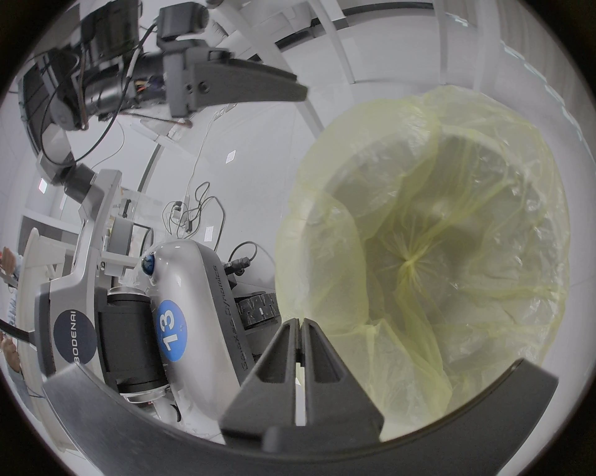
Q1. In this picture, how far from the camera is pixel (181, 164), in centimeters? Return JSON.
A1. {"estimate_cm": 109.5}

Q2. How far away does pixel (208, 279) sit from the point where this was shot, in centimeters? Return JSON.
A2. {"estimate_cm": 23.2}

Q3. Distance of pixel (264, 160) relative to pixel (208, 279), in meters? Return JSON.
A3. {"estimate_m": 0.480}

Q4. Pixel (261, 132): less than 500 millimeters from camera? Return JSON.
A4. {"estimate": false}

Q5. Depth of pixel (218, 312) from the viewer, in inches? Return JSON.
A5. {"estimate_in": 8.2}

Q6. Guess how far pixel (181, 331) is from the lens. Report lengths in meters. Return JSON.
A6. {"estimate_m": 0.182}

